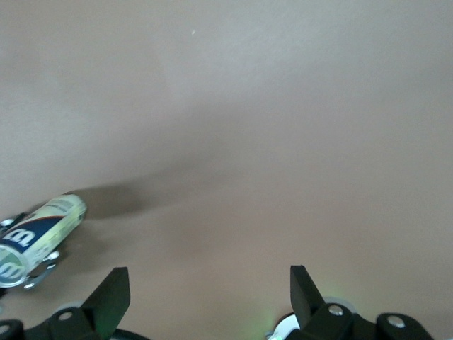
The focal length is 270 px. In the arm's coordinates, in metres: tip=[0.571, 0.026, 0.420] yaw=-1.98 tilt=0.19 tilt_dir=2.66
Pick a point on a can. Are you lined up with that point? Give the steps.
Can: at (25, 244)
Going straight down, the gripper lands at: (223, 138)
Error right in the image ≈ -0.308 m
Error up in the image ≈ -0.129 m
Image right, in the arm's axes = (cos(yaw), sin(yaw)) = (cos(-1.98), sin(-1.98)) = (-0.398, -0.917)
Image up, in the arm's axes = (-sin(yaw), cos(yaw)) = (0.917, -0.398)
Move = error right × image right + error up × image up = -0.308 × (-0.398, -0.917) + (-0.129) × (0.917, -0.398) = (0.004, 0.334) m
Goal = tip + move = (0.571, 0.026) + (0.004, 0.334) = (0.575, 0.360) m
Distance to move = √(0.004² + 0.334²) = 0.334 m
Lined up (within 0.02 m)? 0.334 ≥ 0.02, so no
